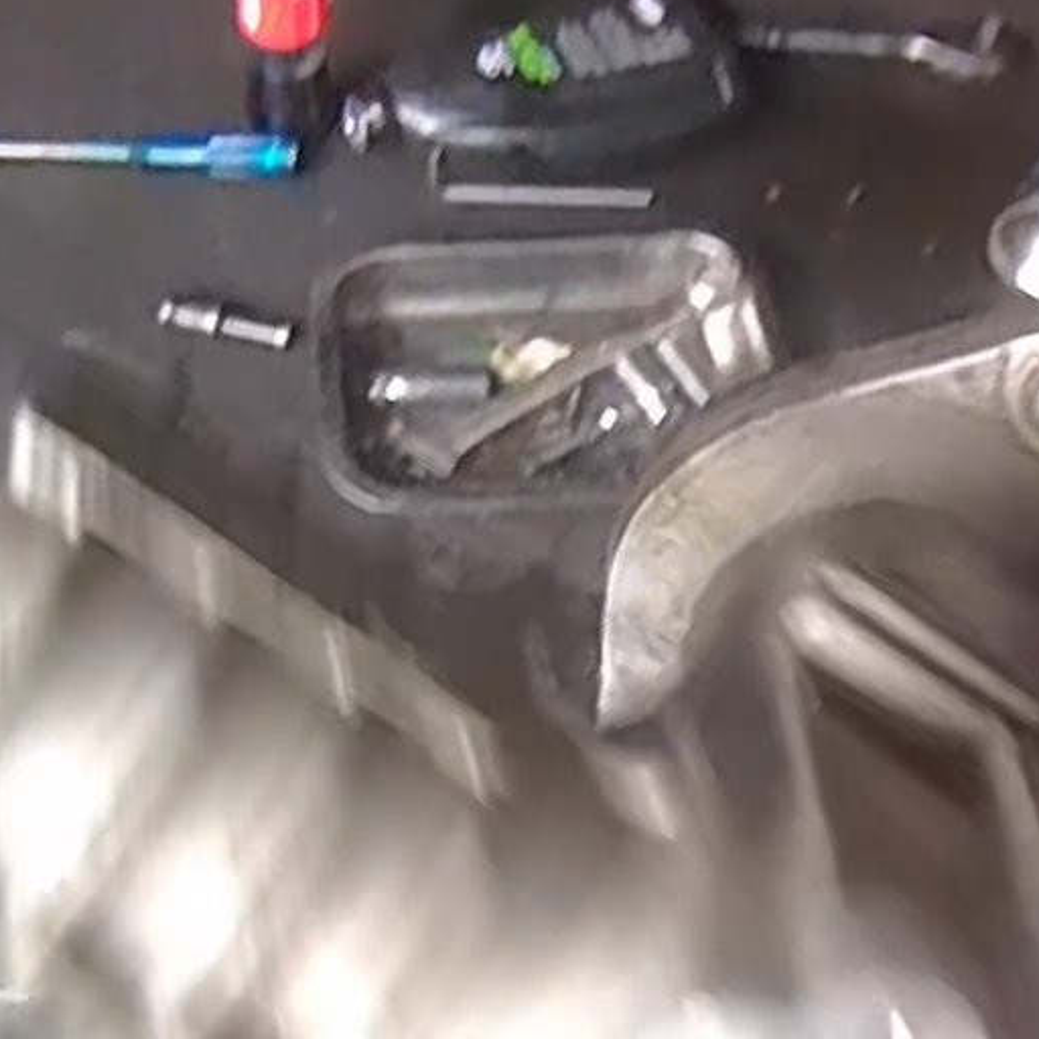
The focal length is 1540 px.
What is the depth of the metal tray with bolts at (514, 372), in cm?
85.9
